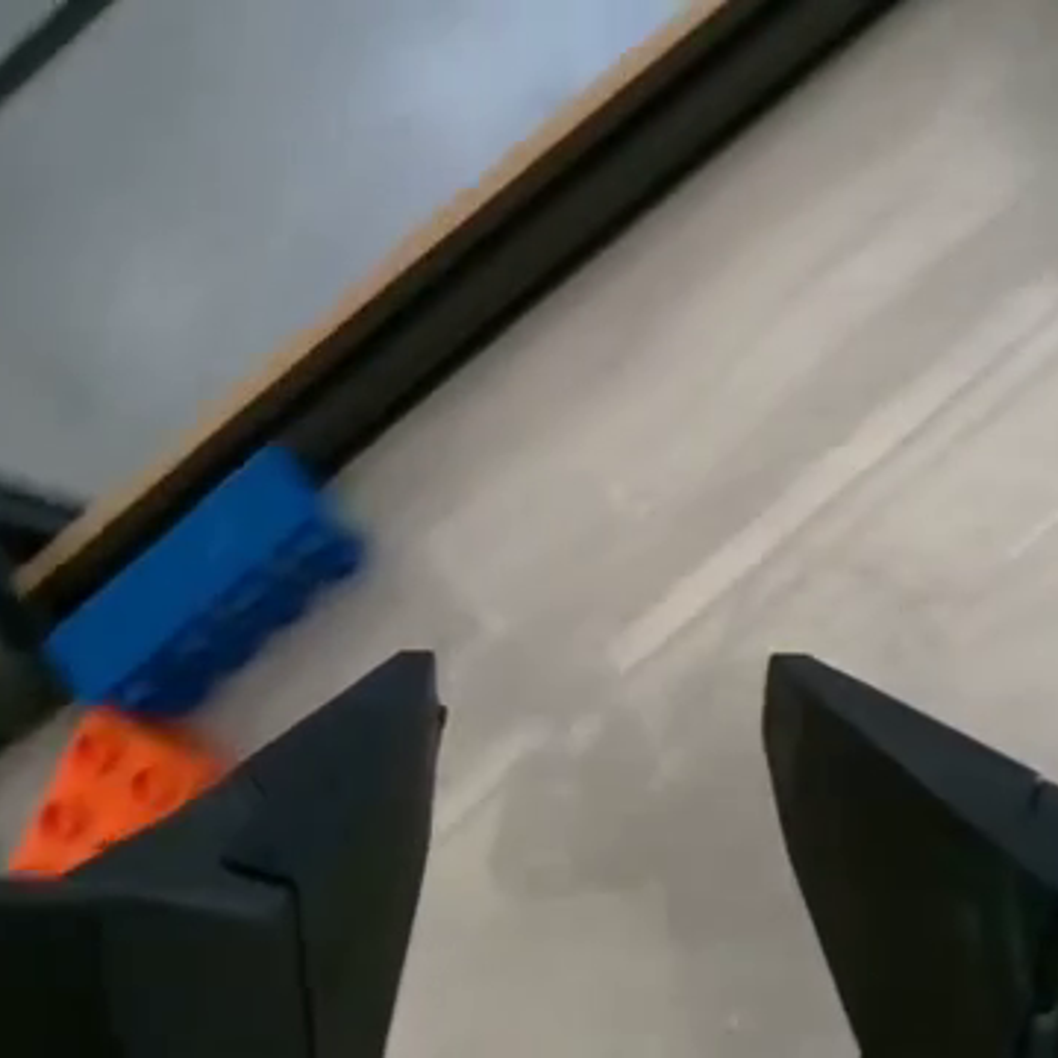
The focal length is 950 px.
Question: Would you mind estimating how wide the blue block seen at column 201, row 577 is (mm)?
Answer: 33 mm

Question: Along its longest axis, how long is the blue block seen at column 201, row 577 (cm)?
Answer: 6.7 cm

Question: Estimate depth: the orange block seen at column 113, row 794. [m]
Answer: 0.205 m

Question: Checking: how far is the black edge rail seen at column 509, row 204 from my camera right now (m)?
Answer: 0.218 m

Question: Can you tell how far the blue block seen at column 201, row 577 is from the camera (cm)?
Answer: 19.7 cm

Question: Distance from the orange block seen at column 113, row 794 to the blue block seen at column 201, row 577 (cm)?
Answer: 5.3 cm

